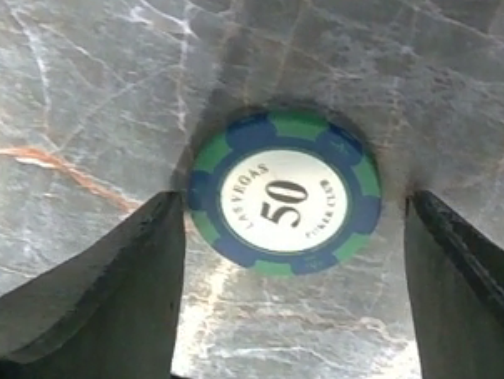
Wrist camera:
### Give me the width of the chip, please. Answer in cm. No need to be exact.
About 4 cm.

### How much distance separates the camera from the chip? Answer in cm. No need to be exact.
About 15 cm from the camera.

